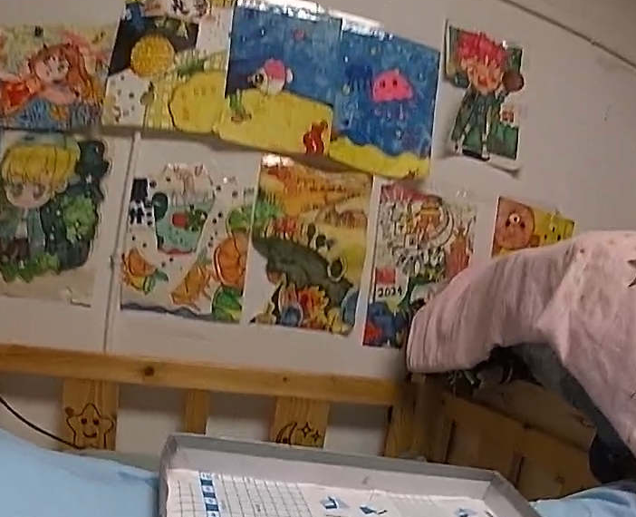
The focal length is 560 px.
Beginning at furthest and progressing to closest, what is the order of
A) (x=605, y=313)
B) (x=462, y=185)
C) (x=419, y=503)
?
(x=462, y=185)
(x=605, y=313)
(x=419, y=503)

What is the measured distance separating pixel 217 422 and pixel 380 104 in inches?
31.94

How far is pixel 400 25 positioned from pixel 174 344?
3.069 ft

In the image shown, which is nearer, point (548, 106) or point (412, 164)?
point (412, 164)

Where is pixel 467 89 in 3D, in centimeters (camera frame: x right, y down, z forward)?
(37.6, -44.2, 134.9)

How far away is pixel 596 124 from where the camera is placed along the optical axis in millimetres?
1472

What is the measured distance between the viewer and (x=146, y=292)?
1.135 meters

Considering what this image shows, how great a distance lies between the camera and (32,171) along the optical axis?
1.073m

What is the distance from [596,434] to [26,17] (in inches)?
54.20

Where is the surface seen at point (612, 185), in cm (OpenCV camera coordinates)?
(86.5, -25.1, 148.4)

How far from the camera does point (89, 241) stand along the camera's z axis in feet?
3.622

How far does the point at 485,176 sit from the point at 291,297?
0.579m

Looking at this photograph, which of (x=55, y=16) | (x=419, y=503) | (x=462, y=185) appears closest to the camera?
(x=419, y=503)

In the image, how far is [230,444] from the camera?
1.502 feet

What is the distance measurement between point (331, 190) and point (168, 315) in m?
0.446

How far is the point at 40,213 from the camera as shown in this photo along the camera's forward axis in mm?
1077

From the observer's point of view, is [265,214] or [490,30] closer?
[265,214]

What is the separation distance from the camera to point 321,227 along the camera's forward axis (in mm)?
1239

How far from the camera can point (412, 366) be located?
3.781ft

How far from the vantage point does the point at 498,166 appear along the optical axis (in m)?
1.369

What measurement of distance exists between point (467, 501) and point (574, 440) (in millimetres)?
382

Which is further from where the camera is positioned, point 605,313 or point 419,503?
point 605,313

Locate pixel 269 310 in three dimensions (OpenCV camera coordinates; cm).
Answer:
(-10.5, 11.3, 120.6)
